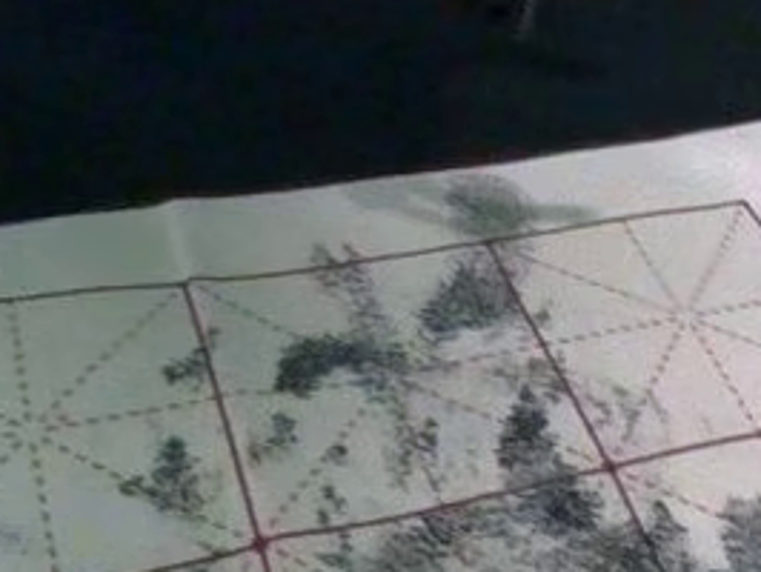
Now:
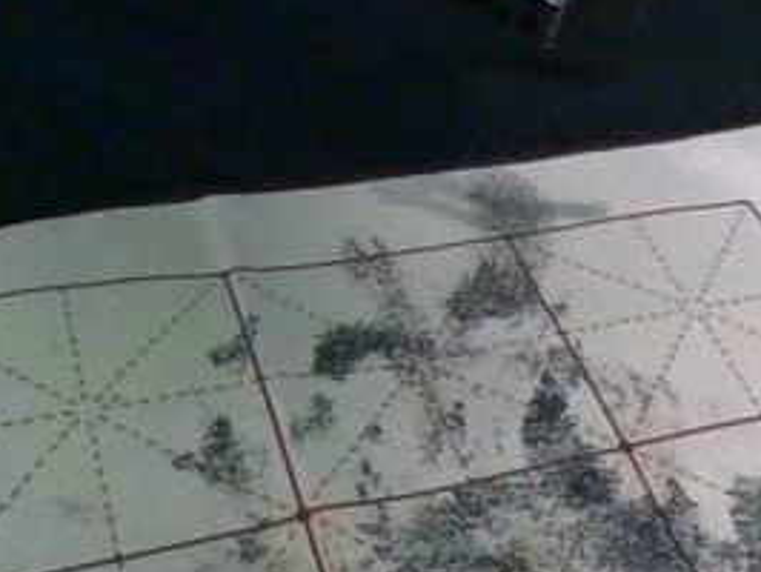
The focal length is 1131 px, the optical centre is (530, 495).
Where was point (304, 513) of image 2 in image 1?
[260, 542]
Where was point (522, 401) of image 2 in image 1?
[498, 419]
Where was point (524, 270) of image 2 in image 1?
[505, 277]
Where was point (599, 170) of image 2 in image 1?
[586, 170]
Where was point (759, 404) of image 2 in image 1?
[754, 420]
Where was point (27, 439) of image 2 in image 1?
out of view
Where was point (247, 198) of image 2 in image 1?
[211, 203]
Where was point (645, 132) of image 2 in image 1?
[635, 130]
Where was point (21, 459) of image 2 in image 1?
out of view
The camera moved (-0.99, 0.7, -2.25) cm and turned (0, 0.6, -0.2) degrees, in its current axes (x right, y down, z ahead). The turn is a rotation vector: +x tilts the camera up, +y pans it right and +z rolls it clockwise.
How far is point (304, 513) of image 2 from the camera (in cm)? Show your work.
Same point in image 1: (260, 542)
Lens distortion: small
With the camera's turn undone = (260, 542) rotated by (0, -0.6, 0.2) degrees = (247, 541)
Disparity in x = 247 - 304 = -57 px
Pixels from centre = 247 - 530 = -283 px
Depth = (focal length * move right - pixels from centre * move ahead) / disparity = (1131 * (-0.99) - (-283) * (-2.25)) / (-57) = (-1119.69 - 636.75) / (-57) = -1756.44 / (-57) = 30.8 cm
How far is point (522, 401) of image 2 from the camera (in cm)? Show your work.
Same point in image 1: (498, 419)
Lens distortion: small
With the camera's turn undone = (498, 419) rotated by (0, -0.6, 0.2) degrees = (486, 419)
Disparity in x = 486 - 522 = -36 px
Pixels from centre = 486 - 530 = -44 px
Depth = (focal length * move right - pixels from centre * move ahead) / disparity = (1131 * (-0.99) - (-44) * (-2.25)) / (-36) = (-1119.69 - 99) / (-36) = -1218.69 / (-36) = 33.9 cm
